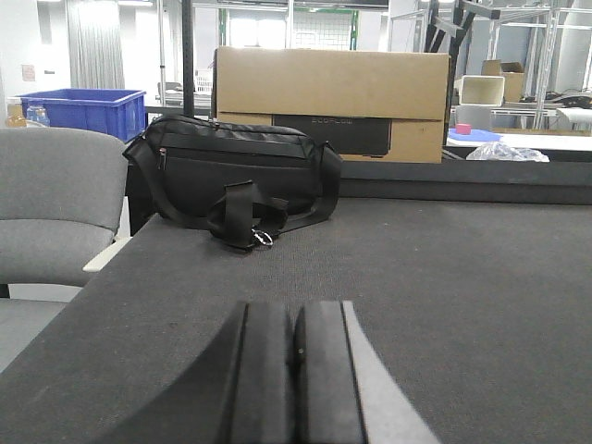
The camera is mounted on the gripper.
> Could you check which is nearer to the camera, pixel 516,239 or pixel 493,276?
pixel 493,276
> Give the range difference of the bag at 231,171 relative to pixel 240,390.
It's 26.3 inches deeper.
> Give me the depth of pixel 309,159.
30.9 inches.
> Is pixel 77,153 or is pixel 204,148 the farther one from the camera?
The more distant is pixel 77,153.
> Compute the norm of the vector from pixel 516,239 to the bag at 231,171.
Around 17.9 inches, point to point.
> Say the depth of pixel 402,321.
18.0 inches from the camera.
> Distance from pixel 204,148 to pixel 240,390?
~27.0 inches
> Estimate the true distance between pixel 402,321 and pixel 77,153.
Roughly 37.0 inches in a straight line.
